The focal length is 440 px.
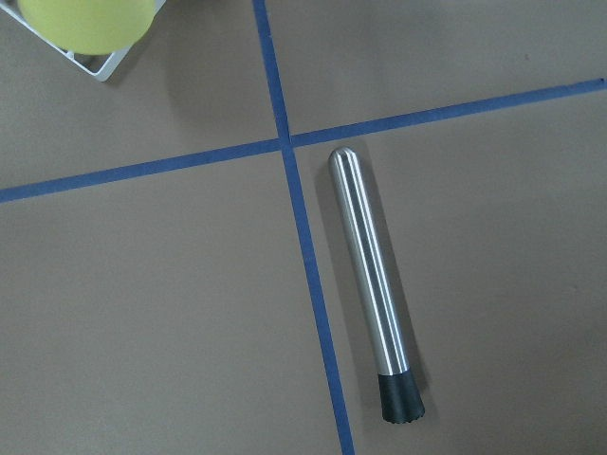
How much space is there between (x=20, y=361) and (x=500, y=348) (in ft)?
1.22

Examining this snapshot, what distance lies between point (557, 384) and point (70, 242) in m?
0.40

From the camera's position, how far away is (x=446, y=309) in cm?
35.1

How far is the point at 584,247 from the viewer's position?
1.174 feet

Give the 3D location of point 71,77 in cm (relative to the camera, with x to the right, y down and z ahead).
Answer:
(-17.8, -11.7, 33.8)

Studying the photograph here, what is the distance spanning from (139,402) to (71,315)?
0.278 feet

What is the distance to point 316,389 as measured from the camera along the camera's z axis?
345 millimetres

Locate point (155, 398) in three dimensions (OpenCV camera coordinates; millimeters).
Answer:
(-114, 130, 339)

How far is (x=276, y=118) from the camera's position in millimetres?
346

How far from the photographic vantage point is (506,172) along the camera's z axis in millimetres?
355

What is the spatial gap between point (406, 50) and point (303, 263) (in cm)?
18.8

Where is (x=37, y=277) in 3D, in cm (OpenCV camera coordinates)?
(-20.3, 3.6, 33.5)

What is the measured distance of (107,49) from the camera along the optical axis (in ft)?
0.84

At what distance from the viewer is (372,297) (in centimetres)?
33.2

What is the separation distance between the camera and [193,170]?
1.122 feet

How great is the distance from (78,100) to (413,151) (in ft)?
0.86

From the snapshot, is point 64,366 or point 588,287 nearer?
point 64,366

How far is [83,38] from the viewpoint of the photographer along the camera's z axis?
252 mm

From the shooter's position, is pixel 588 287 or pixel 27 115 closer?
pixel 27 115

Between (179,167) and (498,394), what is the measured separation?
31.0cm
